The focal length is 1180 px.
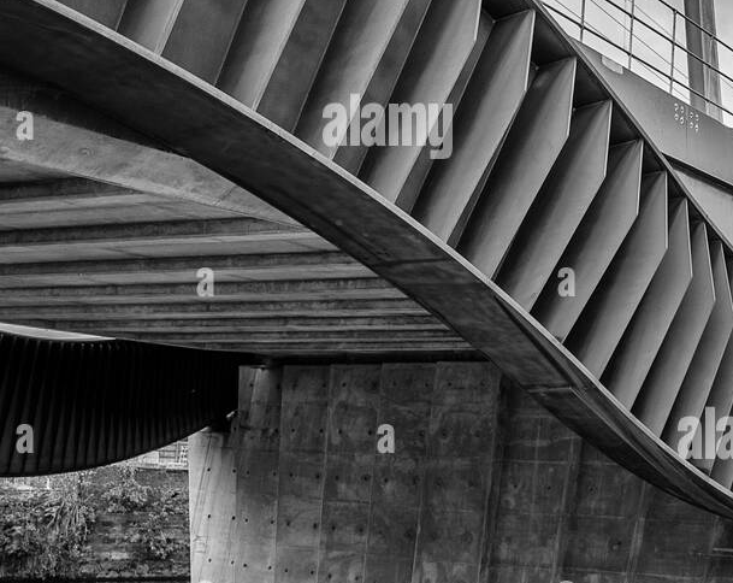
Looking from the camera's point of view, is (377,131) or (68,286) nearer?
(377,131)

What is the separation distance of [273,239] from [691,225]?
171 inches

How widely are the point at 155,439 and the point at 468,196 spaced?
37.2 feet

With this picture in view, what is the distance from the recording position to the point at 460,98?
337 inches

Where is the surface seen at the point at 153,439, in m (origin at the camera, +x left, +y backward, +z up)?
(3.30, -18.65, -2.27)

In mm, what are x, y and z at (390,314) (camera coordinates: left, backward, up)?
(-265, -12895, -246)

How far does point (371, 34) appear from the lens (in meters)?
7.42

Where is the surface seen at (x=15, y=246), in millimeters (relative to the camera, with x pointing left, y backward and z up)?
(2962, -9991, 388)

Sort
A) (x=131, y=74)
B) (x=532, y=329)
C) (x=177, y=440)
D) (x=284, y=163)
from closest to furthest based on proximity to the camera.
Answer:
(x=131, y=74), (x=284, y=163), (x=532, y=329), (x=177, y=440)

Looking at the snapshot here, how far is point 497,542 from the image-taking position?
1640cm

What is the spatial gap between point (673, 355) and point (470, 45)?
4.46 meters

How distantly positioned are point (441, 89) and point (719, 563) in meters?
9.55

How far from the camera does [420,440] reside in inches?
664

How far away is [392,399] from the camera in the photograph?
17.3 meters

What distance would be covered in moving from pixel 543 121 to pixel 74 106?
13.3ft

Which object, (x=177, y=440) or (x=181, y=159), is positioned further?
(x=177, y=440)

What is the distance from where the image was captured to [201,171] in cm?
738

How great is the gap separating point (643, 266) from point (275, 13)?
484cm

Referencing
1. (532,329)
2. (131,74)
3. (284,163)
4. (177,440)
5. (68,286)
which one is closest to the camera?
(131,74)

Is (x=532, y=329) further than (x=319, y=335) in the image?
No

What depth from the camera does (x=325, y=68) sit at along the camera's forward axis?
293 inches

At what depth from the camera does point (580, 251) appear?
9.90 m

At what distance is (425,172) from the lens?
840cm
